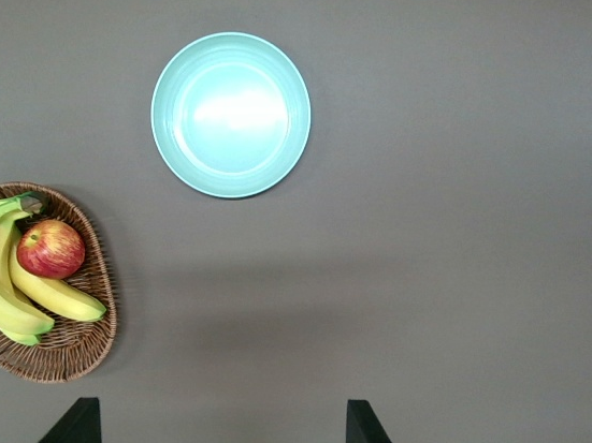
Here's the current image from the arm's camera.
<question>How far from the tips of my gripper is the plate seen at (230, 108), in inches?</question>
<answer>I'd put it at 17.2 inches.</answer>
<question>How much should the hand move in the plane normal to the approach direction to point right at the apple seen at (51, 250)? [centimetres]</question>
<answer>In the tool frame, pointing the fingers straight at the apple seen at (51, 250) calls for a shift of 23.8 centimetres to the left and 3.1 centimetres up.</answer>
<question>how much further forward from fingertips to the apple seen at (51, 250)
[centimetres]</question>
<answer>35.1 centimetres in the pointing direction.</answer>
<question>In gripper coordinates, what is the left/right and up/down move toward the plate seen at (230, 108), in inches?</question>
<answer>The gripper should go 0.7 inches to the left and 8.2 inches up.</answer>
